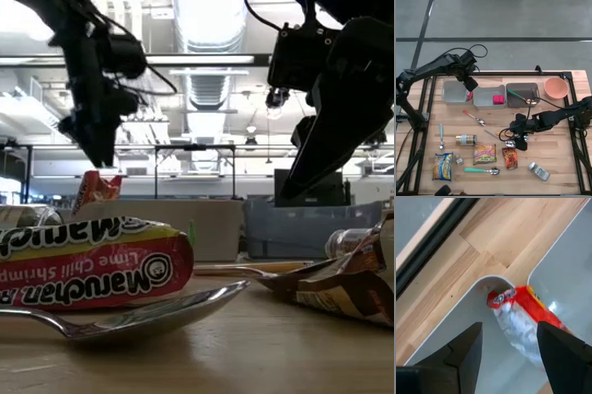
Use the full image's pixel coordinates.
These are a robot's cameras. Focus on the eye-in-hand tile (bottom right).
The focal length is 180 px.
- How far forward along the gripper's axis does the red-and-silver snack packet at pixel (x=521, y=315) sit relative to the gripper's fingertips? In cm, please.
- Around 2.6 centimetres
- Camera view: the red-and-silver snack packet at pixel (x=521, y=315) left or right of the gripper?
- Right
